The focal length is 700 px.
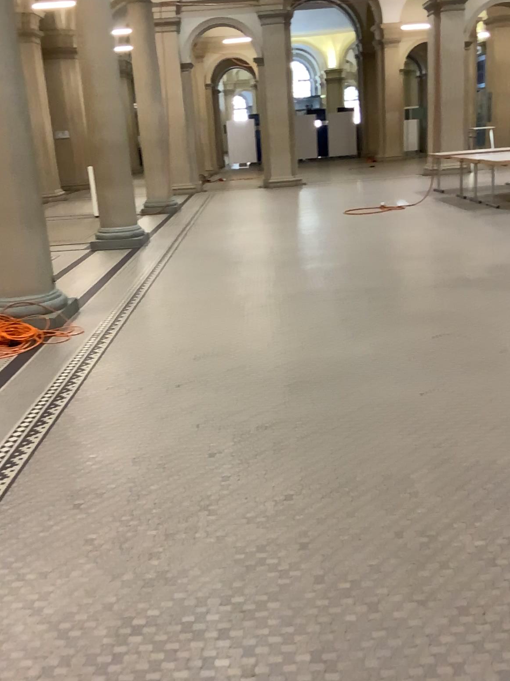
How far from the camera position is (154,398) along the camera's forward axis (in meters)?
4.11

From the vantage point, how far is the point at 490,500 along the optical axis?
280cm

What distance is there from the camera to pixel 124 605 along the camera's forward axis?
7.71ft

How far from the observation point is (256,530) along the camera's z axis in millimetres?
2719

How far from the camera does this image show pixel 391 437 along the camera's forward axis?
11.2 feet

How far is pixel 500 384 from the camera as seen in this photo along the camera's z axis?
3.95 m

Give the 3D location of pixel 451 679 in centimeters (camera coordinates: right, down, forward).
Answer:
(54, 93, 196)

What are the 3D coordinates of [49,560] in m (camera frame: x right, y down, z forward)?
(-0.76, 0.81, 2.63)

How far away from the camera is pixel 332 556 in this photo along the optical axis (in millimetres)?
2521

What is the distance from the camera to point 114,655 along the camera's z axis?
2138mm

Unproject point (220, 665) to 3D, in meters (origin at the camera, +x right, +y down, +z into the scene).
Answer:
(-0.10, 0.94, 2.07)

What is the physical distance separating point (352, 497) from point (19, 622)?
52.5 inches

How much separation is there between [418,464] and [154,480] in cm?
118

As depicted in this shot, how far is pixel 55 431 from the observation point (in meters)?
3.74

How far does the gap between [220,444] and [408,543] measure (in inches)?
46.5

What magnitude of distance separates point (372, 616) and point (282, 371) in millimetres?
2294

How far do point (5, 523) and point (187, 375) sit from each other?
5.71ft
